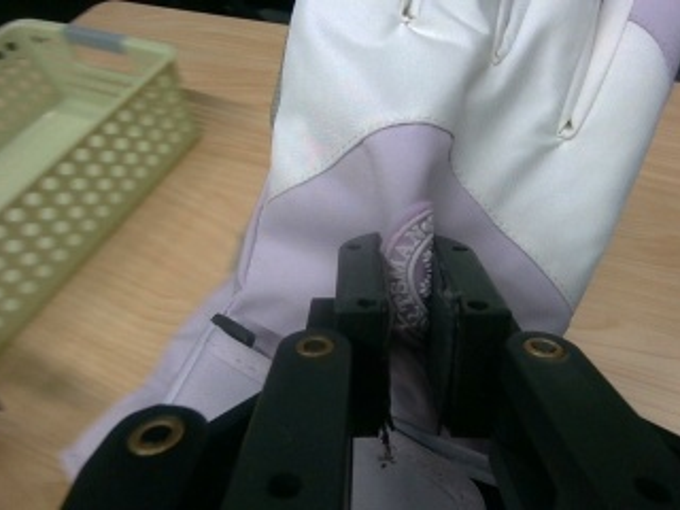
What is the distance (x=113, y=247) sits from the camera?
368mm

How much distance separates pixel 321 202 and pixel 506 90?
50 mm

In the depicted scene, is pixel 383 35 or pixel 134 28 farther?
pixel 134 28

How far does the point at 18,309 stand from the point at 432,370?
34.0 cm

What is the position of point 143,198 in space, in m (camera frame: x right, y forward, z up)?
(-0.166, 0.395, 0.048)

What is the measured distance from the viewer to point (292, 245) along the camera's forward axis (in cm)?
11.4

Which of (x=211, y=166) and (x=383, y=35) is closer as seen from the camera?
(x=383, y=35)

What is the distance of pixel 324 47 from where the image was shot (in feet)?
0.345

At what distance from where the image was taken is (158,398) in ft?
0.841

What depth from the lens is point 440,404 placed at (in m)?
0.081

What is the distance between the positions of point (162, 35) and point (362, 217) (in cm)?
55.8

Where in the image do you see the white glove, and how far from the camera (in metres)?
(460, 137), 0.102 metres

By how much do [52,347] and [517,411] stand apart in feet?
1.129

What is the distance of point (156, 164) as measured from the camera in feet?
1.289

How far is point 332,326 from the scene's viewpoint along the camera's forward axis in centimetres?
8.2

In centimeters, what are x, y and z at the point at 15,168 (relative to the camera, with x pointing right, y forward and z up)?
(-30.7, 44.7, 8.2)

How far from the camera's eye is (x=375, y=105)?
0.098m
